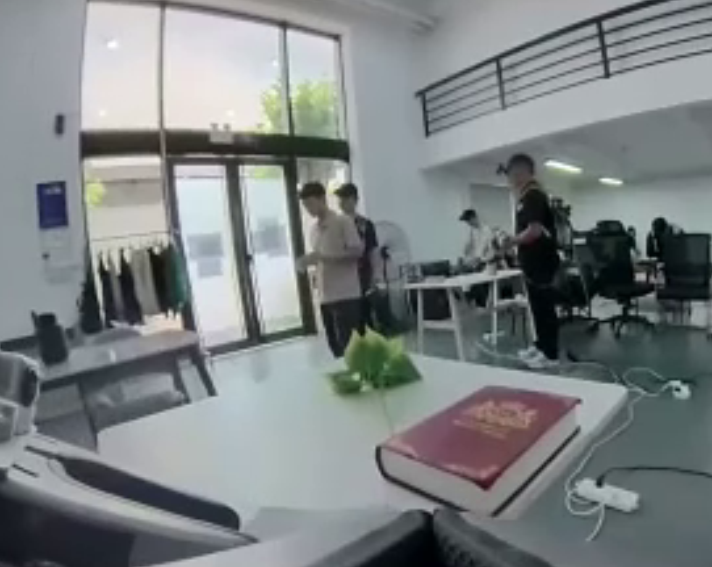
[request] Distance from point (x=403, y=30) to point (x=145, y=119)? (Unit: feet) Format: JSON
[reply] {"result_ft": 14.5}
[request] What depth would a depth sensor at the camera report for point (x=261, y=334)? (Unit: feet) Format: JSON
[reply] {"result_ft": 17.3}
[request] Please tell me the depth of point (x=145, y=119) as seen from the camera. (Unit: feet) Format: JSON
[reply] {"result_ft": 14.3}
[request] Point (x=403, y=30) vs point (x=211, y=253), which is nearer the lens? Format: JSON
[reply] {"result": "point (x=211, y=253)"}
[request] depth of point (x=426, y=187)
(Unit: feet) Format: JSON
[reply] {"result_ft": 21.2}
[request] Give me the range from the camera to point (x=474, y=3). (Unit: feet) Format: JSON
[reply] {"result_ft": 17.6}
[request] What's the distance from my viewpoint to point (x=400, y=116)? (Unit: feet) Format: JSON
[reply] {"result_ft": 20.4}
